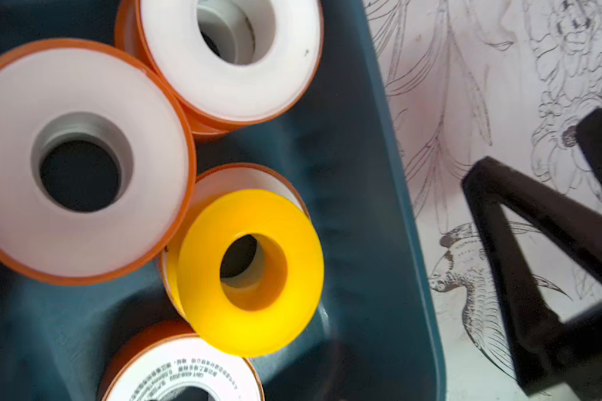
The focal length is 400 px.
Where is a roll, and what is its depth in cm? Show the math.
Pixel: (61, 89)
Endpoints: (41, 279), (97, 43)
Apparent size = sqrt((97 - 41)**2 + (279 - 43)**2) = 243 px
True size ~ 6.9 cm
Depth = focal length * true size / apparent size = 400 * 6.9 / 243 = 11.4 cm
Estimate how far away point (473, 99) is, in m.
0.257
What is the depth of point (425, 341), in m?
0.163
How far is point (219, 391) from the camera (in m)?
0.163
